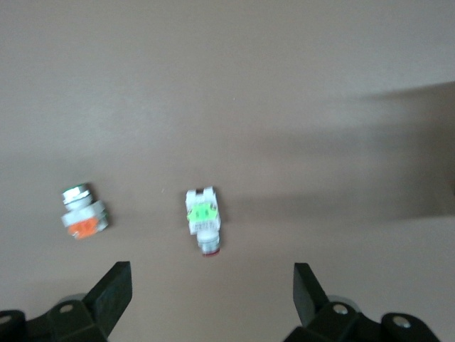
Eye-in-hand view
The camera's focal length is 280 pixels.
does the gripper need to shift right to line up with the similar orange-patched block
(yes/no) no
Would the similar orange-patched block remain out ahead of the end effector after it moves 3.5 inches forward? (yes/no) yes
